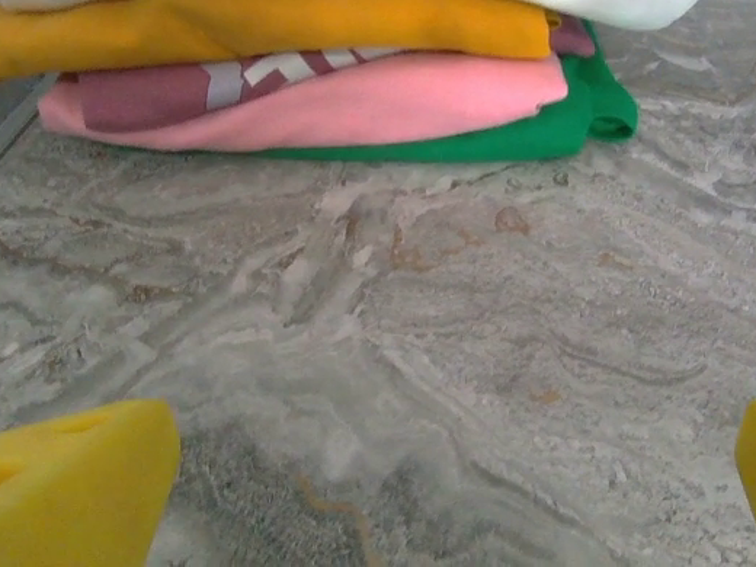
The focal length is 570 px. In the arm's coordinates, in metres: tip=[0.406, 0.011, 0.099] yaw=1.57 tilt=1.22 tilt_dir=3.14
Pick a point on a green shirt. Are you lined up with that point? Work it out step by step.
Green shirt: at (557, 131)
Going straight down, the gripper lands at: (456, 563)
Error right in the picture ≈ 0.043 m
Error up in the picture ≈ 0.152 m
Picture right, in the arm's axes = (cos(yaw), sin(yaw)) = (cos(1.57), sin(1.57)) = (0.001, 1.000)
Picture up, in the arm's axes = (-sin(yaw), cos(yaw)) = (-1.000, 0.001)
Move = error right × picture right + error up × picture up = 0.043 × (0.001, 1.000) + 0.152 × (-1.000, 0.001) = (-0.152, 0.043) m
Target = tip + move = (0.406, 0.011) + (-0.152, 0.043) = (0.254, 0.054) m
Distance to move = √((-0.152)² + 0.043²) = 0.158 m
Lined up (within 0.02 m)? 0.158 ≥ 0.02, so no
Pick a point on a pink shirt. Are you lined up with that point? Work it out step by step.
Pink shirt: at (412, 102)
Going straight down, the gripper lands at: (456, 563)
Error right in the picture ≈ -0.017 m
Error up in the picture ≈ 0.156 m
Picture right, in the arm's axes = (cos(yaw), sin(yaw)) = (cos(1.57), sin(1.57)) = (0.001, 1.000)
Picture up, in the arm's axes = (-sin(yaw), cos(yaw)) = (-1.000, 0.001)
Move = error right × picture right + error up × picture up = -0.017 × (0.001, 1.000) + 0.156 × (-1.000, 0.001) = (-0.156, -0.017) m
Target = tip + move = (0.406, 0.011) + (-0.156, -0.017) = (0.250, -0.006) m
Distance to move = √((-0.156)² + (-0.017)²) = 0.157 m
Lined up (within 0.02 m)? 0.157 ≥ 0.02, so no
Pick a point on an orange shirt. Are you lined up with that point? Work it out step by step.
Orange shirt: at (266, 22)
Going straight down, the gripper lands at: (456, 563)
Error right in the picture ≈ -0.070 m
Error up in the picture ≈ 0.163 m
Picture right, in the arm's axes = (cos(yaw), sin(yaw)) = (cos(1.57), sin(1.57)) = (0.001, 1.000)
Picture up, in the arm's axes = (-sin(yaw), cos(yaw)) = (-1.000, 0.001)
Move = error right × picture right + error up × picture up = -0.070 × (0.001, 1.000) + 0.163 × (-1.000, 0.001) = (-0.163, -0.070) m
Target = tip + move = (0.406, 0.011) + (-0.163, -0.070) = (0.243, -0.059) m
Distance to move = √((-0.163)² + (-0.070)²) = 0.177 m
Lined up (within 0.02 m)? 0.177 ≥ 0.02, so no
